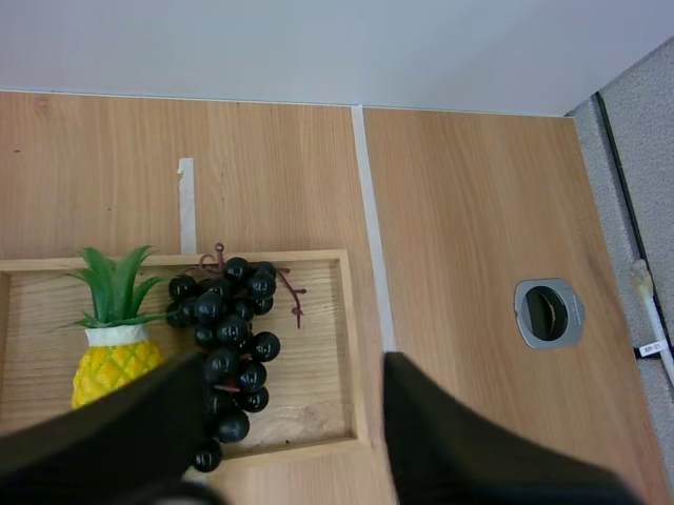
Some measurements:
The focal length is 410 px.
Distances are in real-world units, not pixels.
**Measure the straight-line distance from the spot at (521, 96) to the spot at (392, 143).**
The real-world distance between the spot at (521, 96) and the spot at (392, 143) is approximately 15.0 cm.

**Out of the spot at (356, 135) and the spot at (130, 328), which one is the farther away?**
Of the spot at (356, 135) and the spot at (130, 328), the one farther from the camera is the spot at (356, 135).

**If I drew a straight line from the spot at (356, 135) to the spot at (130, 328), how long would it be?**
distance from the spot at (356, 135) to the spot at (130, 328) is roughly 26.6 cm

**depth from camera for the spot at (392, 143)**
The camera's distance to the spot at (392, 143) comes out to 41.1 cm.

**distance camera the spot at (576, 202)**
The spot at (576, 202) is at a depth of 44.8 cm.

**please estimate depth for the spot at (329, 139)**
The z-distance from the camera to the spot at (329, 139) is 39.5 cm.

**Less than 100 cm from the camera: is that where the spot at (521, 96) is?**
Yes

**Checking: how far is the spot at (576, 202) from the spot at (531, 177)?**
A string stretched from the spot at (576, 202) to the spot at (531, 177) would measure 6.0 cm.

